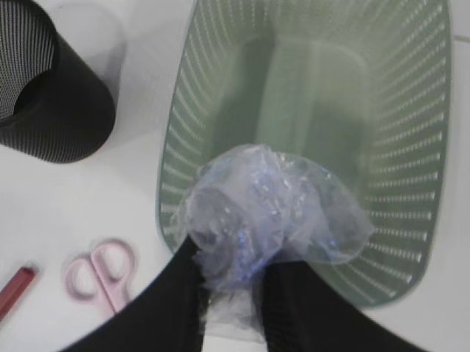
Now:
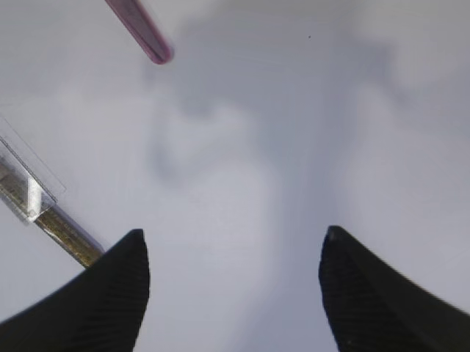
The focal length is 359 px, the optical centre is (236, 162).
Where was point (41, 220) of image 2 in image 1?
out of view
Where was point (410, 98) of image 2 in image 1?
out of view
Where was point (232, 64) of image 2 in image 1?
out of view
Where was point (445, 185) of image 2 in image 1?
out of view
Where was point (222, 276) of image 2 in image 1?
out of view
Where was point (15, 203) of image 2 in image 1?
out of view
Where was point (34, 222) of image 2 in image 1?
out of view
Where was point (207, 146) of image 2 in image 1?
out of view
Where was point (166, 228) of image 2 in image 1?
out of view
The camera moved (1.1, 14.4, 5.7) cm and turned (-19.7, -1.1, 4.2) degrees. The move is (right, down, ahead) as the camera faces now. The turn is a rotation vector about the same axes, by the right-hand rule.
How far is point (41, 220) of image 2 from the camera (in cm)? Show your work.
Same point in image 1: out of view, so can't triangulate
Estimated depth: about 25.7 cm
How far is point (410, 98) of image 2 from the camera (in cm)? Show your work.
Same point in image 1: out of view, so can't triangulate
Estimated depth: about 24.8 cm
